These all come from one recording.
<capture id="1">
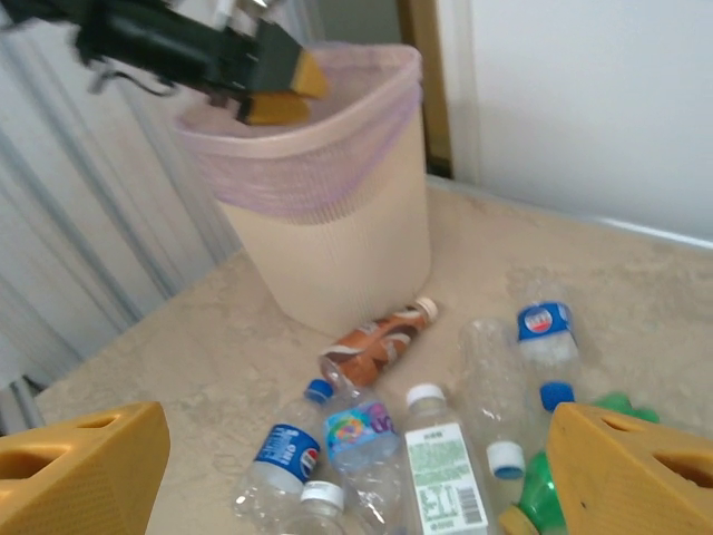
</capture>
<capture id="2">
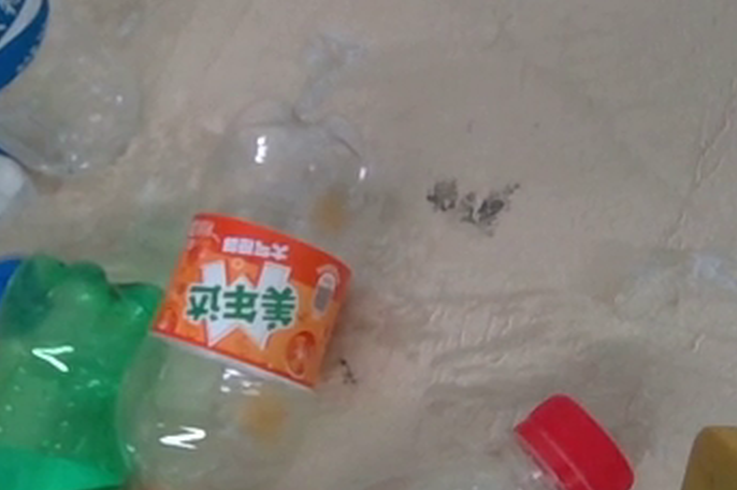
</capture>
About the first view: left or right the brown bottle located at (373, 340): Right.
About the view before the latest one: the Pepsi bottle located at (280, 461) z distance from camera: 41.4 cm.
